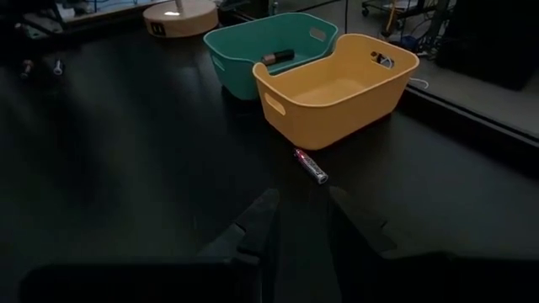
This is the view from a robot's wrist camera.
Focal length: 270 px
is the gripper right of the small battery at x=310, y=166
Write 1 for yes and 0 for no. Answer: 0
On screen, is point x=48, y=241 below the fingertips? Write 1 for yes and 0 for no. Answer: 1
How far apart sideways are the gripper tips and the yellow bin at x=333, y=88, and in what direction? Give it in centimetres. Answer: 6.6 centimetres to the right
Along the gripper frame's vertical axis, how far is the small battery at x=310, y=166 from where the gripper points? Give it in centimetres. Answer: 4.1 centimetres down
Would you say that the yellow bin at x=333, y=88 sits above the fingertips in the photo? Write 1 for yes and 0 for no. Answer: 1
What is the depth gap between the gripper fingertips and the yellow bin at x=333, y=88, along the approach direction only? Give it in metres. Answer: 0.252 metres
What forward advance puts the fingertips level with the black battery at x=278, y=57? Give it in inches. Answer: 13.0 inches
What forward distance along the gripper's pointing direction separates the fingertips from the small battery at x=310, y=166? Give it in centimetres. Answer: 12.6 centimetres
